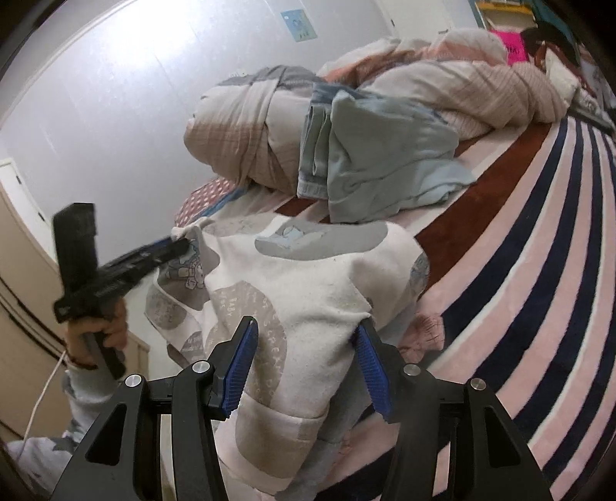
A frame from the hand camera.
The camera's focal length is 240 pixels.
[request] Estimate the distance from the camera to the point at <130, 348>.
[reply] about 96.1 centimetres
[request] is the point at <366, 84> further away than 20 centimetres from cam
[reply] yes
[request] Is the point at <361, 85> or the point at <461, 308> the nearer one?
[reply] the point at <461, 308>
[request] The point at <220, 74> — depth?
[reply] about 143.6 centimetres
